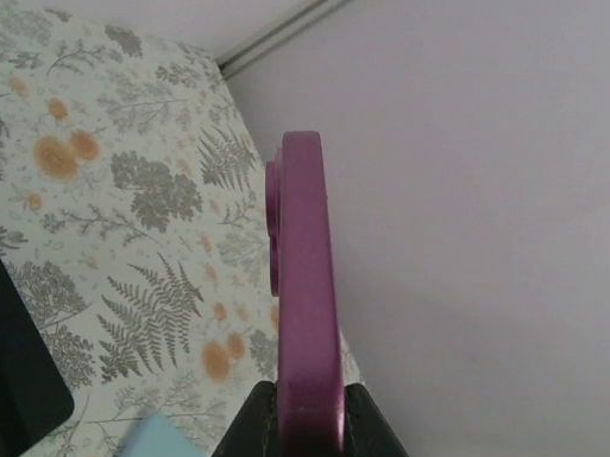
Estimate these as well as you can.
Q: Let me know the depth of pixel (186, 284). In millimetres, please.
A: Somewhere near 515 millimetres.
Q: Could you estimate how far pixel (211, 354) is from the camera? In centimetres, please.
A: I'd estimate 50.7 centimetres.
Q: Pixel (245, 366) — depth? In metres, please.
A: I'd estimate 0.546 metres.
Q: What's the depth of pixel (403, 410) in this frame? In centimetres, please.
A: It's roughly 82.9 centimetres from the lens.
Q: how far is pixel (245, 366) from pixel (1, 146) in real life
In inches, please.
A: Around 12.2 inches, point to point.
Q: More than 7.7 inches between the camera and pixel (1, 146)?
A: yep
